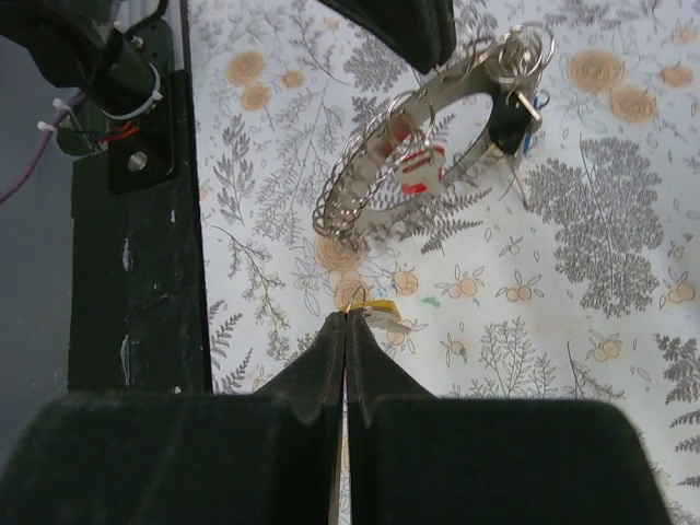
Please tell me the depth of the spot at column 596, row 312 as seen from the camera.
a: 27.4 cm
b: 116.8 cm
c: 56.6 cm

a

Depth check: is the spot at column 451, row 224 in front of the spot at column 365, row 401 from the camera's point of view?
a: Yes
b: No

b

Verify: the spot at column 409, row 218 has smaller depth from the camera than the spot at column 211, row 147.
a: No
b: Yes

b

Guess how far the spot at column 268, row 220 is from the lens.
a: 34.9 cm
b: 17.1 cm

a

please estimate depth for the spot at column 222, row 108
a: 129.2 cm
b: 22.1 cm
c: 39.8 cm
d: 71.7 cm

c

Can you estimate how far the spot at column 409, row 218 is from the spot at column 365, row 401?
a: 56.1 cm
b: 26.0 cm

b

